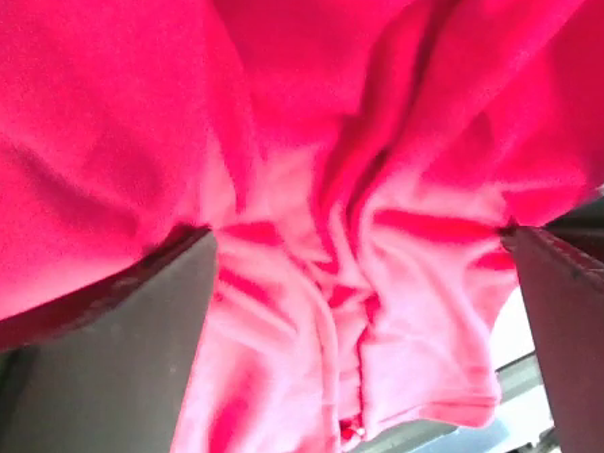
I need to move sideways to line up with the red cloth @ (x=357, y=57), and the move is 0.001 m to the left.
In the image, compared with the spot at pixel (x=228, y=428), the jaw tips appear higher.
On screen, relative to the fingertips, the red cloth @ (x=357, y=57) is higher.
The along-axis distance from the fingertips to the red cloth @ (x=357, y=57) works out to 0.020 m.
